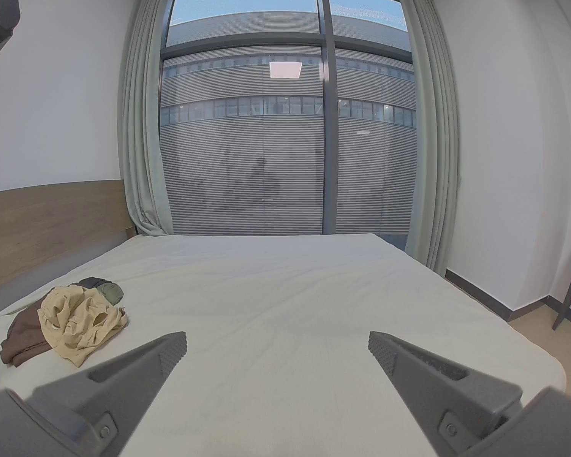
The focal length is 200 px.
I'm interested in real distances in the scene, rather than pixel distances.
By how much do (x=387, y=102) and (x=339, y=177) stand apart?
0.760 meters

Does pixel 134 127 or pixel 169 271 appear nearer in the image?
pixel 169 271

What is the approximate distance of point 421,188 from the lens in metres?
1.323

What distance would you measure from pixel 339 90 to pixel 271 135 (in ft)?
2.113

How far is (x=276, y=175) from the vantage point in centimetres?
153.5

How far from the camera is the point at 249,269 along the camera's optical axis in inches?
34.37

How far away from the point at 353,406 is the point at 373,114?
172.8cm

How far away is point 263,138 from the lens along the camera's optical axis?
1465 mm

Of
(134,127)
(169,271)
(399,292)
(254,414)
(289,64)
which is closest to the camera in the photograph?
(254,414)

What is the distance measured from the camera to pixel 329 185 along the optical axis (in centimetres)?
144.6

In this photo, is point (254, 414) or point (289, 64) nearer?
point (254, 414)

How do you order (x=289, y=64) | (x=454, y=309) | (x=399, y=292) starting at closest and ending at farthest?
1. (x=454, y=309)
2. (x=399, y=292)
3. (x=289, y=64)

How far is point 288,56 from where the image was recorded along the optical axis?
131.7 cm

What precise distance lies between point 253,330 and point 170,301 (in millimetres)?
334

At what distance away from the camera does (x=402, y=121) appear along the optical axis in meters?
1.370

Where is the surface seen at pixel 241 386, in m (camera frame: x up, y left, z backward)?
(-0.318, 0.087, -0.327)

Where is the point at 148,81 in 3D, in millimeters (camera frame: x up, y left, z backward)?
(1136, 1034, -1110)

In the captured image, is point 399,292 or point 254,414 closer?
point 254,414

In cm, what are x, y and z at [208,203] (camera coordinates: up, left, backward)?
(21.0, 62.4, -155.0)

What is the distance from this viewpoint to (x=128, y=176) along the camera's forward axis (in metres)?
1.235

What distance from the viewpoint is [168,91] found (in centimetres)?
130.7

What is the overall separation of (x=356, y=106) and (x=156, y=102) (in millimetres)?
1539

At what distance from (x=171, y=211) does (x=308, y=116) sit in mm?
1359
